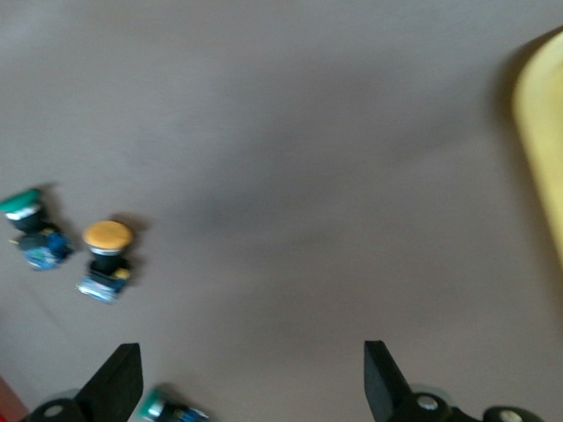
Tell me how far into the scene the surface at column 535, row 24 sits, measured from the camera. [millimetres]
228 mm
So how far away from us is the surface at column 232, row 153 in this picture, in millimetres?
310 mm
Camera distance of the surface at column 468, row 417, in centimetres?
10.6 cm
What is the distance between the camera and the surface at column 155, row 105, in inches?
12.1 in
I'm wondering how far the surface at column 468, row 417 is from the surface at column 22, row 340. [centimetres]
54.9 cm
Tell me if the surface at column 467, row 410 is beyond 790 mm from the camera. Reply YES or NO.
NO
